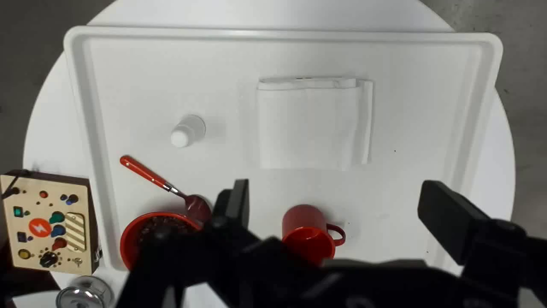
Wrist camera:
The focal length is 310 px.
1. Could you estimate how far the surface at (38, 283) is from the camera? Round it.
44 inches
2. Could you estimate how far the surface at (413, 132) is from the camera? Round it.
21 inches
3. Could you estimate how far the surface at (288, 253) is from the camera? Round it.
4 inches
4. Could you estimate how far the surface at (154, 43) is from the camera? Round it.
19 inches
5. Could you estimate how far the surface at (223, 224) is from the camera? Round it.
4 inches
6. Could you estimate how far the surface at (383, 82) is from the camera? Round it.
19 inches
